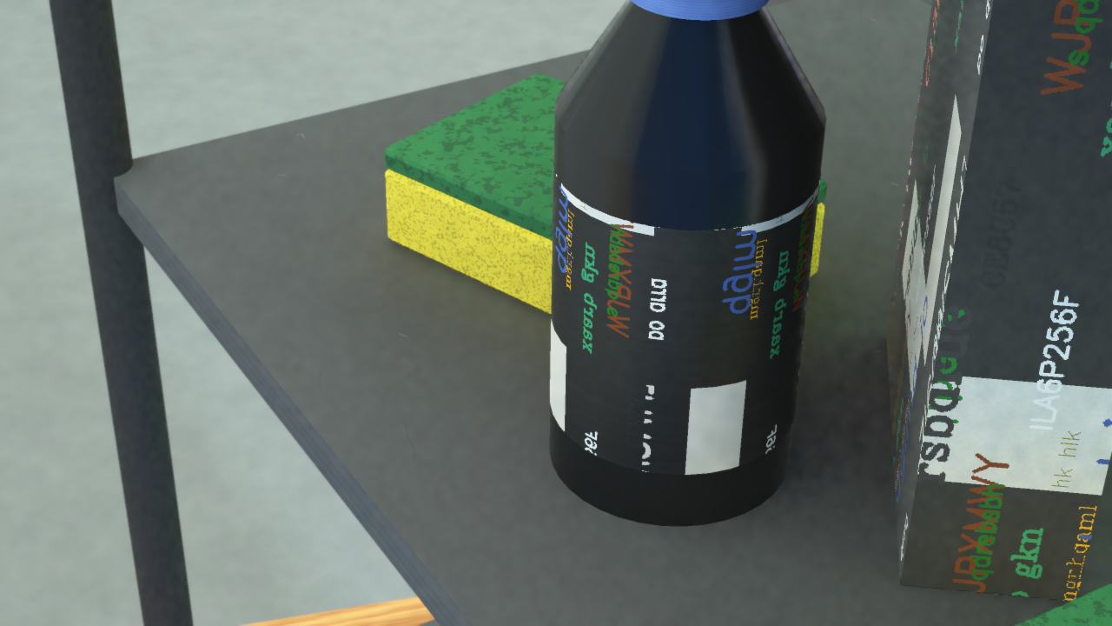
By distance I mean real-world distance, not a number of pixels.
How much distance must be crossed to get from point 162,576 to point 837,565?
308 mm

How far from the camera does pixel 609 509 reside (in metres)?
0.40

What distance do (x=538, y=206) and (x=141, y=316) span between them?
0.17 meters

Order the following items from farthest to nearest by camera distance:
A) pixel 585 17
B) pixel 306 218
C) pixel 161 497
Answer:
pixel 585 17 → pixel 161 497 → pixel 306 218

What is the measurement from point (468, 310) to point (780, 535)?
11.9 centimetres

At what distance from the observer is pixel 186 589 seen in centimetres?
63.3

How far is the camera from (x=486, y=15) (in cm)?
302.0

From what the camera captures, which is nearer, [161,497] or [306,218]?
[306,218]

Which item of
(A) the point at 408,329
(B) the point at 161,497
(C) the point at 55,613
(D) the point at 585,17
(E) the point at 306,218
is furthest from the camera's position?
(D) the point at 585,17

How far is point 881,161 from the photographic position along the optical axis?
0.55 metres

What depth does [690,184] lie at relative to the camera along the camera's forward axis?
1.156 feet

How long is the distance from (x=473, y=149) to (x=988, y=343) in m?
0.18

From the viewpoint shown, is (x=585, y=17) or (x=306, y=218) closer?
(x=306, y=218)

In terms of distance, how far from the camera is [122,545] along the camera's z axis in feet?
6.04

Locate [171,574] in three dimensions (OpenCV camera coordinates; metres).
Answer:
(-0.136, 0.092, 0.622)

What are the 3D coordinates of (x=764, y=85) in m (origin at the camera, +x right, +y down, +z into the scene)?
(0.042, -0.046, 0.355)

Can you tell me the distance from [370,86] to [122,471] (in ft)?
7.29

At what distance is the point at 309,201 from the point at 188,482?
1.46m

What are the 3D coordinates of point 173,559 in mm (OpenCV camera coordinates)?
(-135, 87, 620)

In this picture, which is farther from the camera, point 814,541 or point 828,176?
point 828,176

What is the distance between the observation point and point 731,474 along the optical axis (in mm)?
395

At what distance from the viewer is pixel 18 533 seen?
73.08 inches

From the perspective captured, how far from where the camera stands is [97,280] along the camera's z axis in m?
0.56
